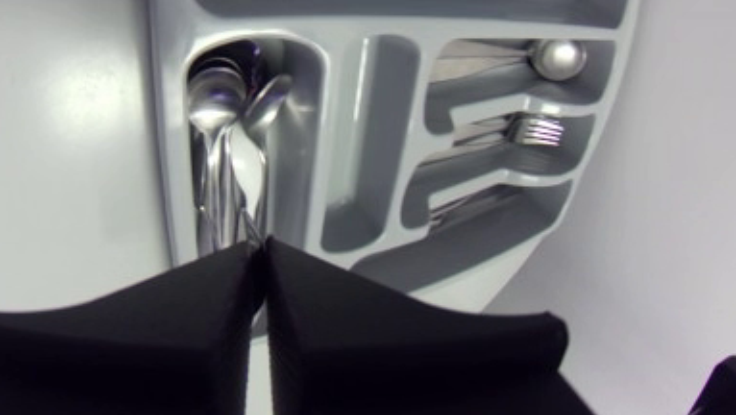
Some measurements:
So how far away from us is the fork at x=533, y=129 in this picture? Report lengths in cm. 36.8 cm
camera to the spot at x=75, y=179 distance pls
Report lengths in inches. 6.8 in
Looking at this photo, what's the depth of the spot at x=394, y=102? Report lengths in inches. 8.6 in
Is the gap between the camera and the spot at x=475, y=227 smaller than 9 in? no
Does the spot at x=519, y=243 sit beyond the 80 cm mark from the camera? no
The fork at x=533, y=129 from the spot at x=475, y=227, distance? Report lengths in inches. 3.9 in
